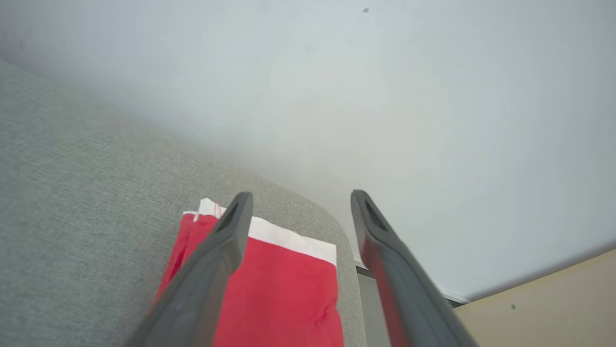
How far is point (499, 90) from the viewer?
0.361m

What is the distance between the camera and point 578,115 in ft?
1.245

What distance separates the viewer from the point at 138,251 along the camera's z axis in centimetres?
17.4

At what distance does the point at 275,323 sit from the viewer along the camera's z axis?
16.3cm

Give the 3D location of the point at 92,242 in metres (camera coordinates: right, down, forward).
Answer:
(-0.148, 0.047, 0.162)

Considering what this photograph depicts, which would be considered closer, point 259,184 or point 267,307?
point 267,307

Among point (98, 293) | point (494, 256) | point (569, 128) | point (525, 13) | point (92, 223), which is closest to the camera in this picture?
point (98, 293)

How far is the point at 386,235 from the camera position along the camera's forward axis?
0.268 ft

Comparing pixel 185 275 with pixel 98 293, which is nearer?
pixel 185 275

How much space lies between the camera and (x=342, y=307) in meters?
0.249

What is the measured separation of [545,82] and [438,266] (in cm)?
50.0

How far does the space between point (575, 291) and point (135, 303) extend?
1038mm

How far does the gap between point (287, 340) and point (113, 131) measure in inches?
9.52

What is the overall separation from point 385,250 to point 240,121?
366 mm

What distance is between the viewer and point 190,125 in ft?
1.338

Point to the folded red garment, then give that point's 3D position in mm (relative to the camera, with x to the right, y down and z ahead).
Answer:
(285, 299), at (-17, 95, 179)

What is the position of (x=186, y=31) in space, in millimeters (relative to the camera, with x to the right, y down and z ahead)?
(-156, -182, 323)

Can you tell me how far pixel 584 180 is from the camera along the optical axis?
1.519 ft

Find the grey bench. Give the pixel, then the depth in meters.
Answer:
[63, 218], 0.161 meters
